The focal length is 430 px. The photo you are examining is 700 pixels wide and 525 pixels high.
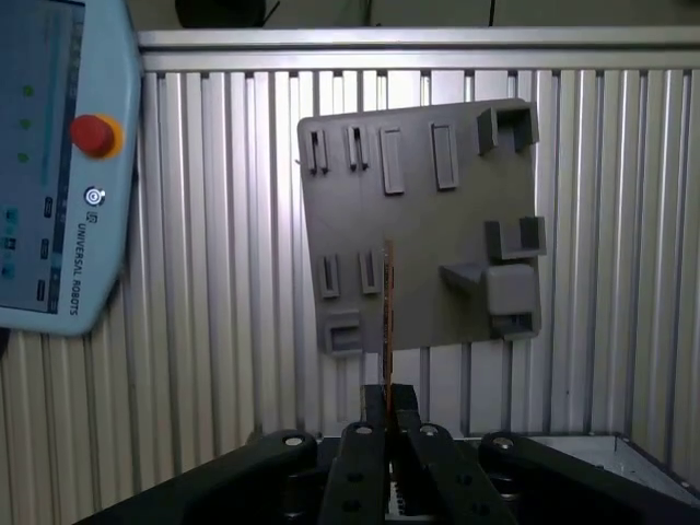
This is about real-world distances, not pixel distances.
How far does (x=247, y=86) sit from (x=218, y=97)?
28mm

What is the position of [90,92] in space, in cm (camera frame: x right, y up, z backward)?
(-21.5, 14.4, -35.3)

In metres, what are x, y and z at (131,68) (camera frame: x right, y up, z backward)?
(-0.181, 0.164, -0.354)

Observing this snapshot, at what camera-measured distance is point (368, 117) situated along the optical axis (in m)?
0.381

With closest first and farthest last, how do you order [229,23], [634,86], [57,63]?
[57,63] < [634,86] < [229,23]

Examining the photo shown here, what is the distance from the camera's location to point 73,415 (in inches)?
16.13

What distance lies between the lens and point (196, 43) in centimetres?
38.1

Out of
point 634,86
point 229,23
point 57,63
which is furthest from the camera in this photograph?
point 229,23

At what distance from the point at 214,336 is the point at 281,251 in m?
0.102

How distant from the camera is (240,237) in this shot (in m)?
0.396

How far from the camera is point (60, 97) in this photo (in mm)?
356

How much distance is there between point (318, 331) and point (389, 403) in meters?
0.254

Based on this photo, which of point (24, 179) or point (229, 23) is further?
point (229, 23)

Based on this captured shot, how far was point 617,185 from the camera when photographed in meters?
0.395

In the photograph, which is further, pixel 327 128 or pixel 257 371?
pixel 257 371

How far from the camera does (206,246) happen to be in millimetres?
396

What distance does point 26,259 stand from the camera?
36.8 cm

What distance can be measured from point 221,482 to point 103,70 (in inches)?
14.83

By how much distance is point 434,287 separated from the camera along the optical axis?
394mm

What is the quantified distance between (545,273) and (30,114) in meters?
0.471

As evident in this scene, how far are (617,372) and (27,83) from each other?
582 mm

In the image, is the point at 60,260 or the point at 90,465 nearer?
the point at 60,260

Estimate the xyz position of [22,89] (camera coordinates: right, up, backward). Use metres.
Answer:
(-0.273, 0.148, -0.355)
